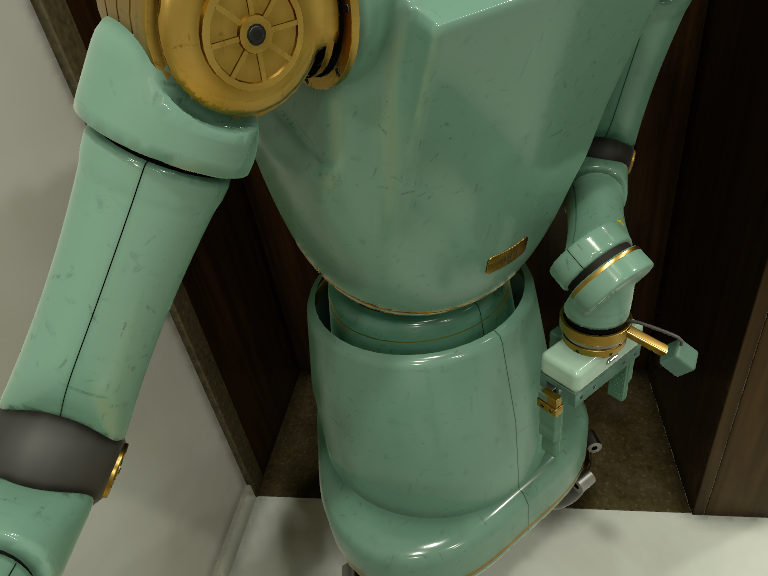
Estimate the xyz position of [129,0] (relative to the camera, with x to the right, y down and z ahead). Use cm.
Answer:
(-12.8, -14.4, 29.1)

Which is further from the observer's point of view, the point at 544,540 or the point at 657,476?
the point at 657,476

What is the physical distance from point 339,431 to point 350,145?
475mm

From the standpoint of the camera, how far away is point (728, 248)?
0.835 metres

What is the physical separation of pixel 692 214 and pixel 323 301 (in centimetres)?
63.8

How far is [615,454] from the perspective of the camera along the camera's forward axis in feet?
3.783

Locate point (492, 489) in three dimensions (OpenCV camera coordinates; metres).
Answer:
(0.149, 0.276, 0.796)

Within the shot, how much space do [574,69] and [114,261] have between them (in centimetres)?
38.4

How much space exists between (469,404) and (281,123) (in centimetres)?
41.1

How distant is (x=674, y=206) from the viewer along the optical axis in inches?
42.42

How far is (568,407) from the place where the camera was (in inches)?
36.85

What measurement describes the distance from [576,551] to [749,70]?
795 millimetres

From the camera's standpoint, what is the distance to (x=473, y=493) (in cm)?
78.7

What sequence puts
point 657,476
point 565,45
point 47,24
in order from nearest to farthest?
point 565,45 → point 47,24 → point 657,476

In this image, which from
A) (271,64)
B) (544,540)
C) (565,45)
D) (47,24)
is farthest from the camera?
(544,540)

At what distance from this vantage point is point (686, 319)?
1.029 meters

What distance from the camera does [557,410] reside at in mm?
598

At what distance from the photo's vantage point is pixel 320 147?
1.414ft

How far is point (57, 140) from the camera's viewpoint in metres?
0.687

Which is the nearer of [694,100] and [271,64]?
[271,64]

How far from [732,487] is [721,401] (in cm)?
20.3

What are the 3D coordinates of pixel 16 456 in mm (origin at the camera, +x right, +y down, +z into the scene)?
(-228, 105, 360)

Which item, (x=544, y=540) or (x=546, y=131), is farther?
(x=544, y=540)
